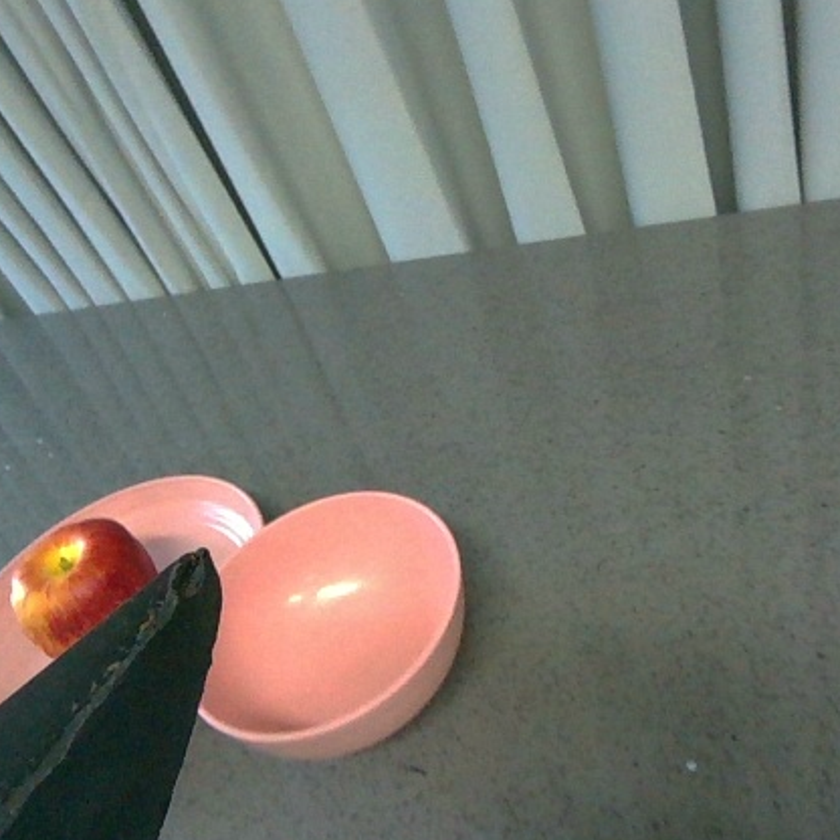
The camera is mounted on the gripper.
How far must the end effector travel sideways and vertically to aim directly at the bowl at pixel 340,631?
0.067 metres left, 0.239 metres down
left/right distance from the fingertips to the apple at pixel 83,568
0.200 metres left
Is the gripper going to be short of the apple at pixel 83,568 even after moving 0.35 metres in the direction it points?
no
find the forward offset of the bowl at pixel 340,631 from the fingertips along the gripper's pointing direction
~0.212 metres
